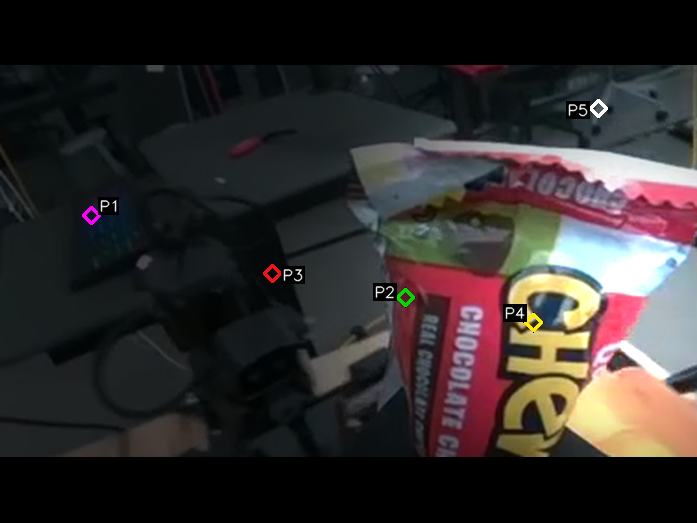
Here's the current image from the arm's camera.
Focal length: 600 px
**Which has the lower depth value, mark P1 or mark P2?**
Should be mark P2.

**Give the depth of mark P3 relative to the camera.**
The depth is 96.5 centimetres.

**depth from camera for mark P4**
It's 6.4 centimetres away.

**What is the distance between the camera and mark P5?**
Estimated at 362.2 centimetres.

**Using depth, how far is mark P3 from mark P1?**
The distance is about 46.7 centimetres.

